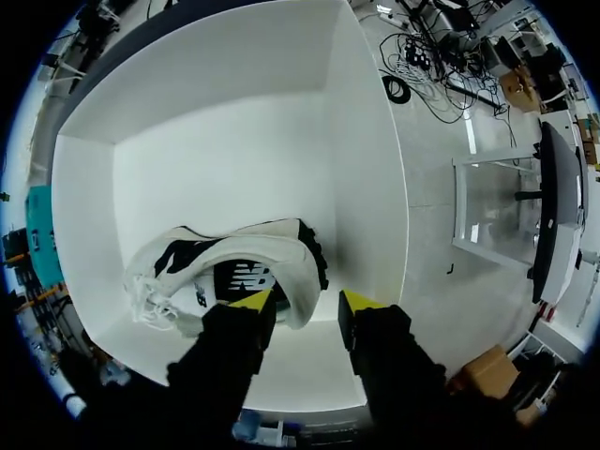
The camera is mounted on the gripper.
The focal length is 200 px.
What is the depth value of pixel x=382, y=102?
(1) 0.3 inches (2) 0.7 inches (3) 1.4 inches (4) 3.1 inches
(4) 3.1 inches
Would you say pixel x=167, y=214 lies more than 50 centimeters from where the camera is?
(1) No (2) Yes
(1) No
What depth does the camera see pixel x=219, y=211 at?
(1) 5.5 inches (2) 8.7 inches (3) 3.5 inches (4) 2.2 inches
(2) 8.7 inches
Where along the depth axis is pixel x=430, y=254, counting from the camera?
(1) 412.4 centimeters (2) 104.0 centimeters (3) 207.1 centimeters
(2) 104.0 centimeters
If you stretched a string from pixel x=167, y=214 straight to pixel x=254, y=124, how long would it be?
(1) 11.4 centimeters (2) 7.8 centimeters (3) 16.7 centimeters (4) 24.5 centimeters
(3) 16.7 centimeters
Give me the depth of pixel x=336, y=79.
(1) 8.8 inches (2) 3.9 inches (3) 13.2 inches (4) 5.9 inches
(4) 5.9 inches
